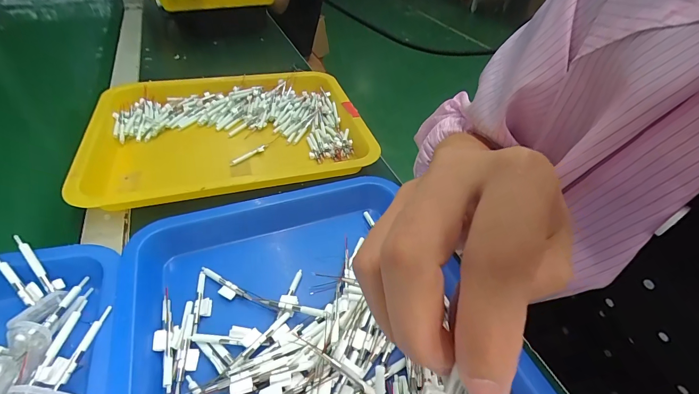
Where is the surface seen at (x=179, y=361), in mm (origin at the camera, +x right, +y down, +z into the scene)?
(-122, 118, 243)

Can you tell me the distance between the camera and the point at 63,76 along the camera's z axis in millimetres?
950

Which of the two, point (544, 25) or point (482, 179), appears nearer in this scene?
point (482, 179)

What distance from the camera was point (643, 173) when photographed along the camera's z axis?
181 millimetres

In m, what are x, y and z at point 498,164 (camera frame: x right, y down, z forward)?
(0.049, -0.011, 0.111)

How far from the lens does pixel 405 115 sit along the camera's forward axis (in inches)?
63.65

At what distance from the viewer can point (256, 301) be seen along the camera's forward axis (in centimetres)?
28.3

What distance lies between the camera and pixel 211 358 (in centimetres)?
24.8

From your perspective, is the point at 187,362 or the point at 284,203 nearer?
the point at 187,362

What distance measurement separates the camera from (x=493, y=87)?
0.274 m

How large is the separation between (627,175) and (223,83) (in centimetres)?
51.1

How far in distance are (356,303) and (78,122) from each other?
94.1 centimetres

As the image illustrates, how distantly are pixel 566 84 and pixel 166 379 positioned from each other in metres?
0.332

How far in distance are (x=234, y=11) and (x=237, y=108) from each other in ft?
1.200

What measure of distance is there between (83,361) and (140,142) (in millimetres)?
288

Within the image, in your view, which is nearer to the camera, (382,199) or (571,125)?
(571,125)

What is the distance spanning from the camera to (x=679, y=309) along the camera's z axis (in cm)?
19.1

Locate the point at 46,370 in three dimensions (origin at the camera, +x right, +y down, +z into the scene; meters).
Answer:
(-0.181, 0.103, 0.202)

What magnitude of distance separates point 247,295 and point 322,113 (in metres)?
0.294

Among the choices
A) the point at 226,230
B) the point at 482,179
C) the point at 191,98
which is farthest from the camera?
the point at 191,98

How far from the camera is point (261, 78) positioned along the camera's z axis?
535mm

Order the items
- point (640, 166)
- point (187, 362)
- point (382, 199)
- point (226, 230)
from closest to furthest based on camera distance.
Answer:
point (640, 166) → point (187, 362) → point (226, 230) → point (382, 199)

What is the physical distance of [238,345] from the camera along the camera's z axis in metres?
0.253
